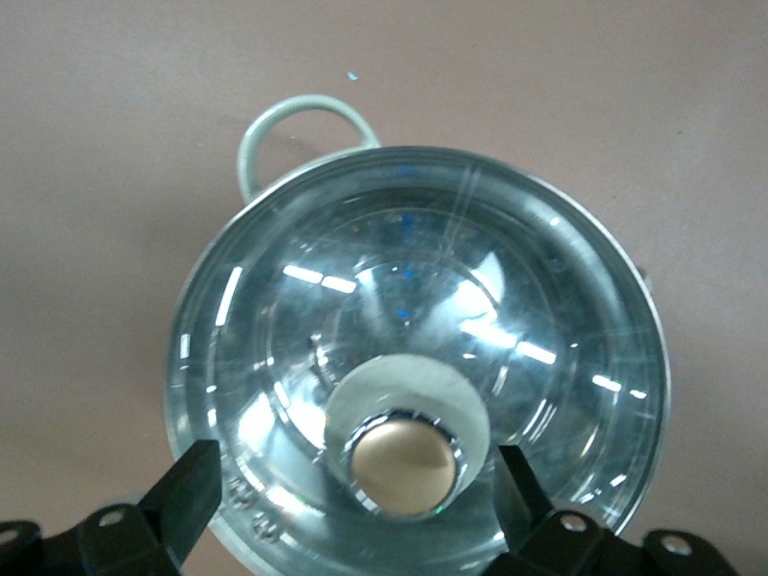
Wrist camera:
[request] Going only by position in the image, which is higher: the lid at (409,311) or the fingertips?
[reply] The lid at (409,311)
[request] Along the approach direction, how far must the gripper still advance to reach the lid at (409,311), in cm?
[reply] Roughly 15.6 cm
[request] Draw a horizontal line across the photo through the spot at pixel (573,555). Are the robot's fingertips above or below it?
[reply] Above
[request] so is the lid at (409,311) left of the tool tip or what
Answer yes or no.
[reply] No
